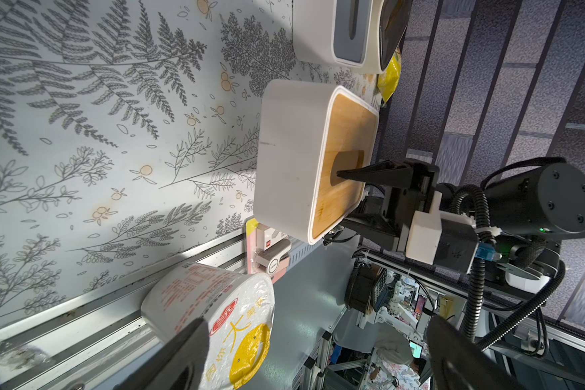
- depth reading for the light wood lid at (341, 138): 204 mm
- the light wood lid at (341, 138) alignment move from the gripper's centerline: right 24 mm; up 42 mm
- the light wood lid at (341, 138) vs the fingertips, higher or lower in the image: higher
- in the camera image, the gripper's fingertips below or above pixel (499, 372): above
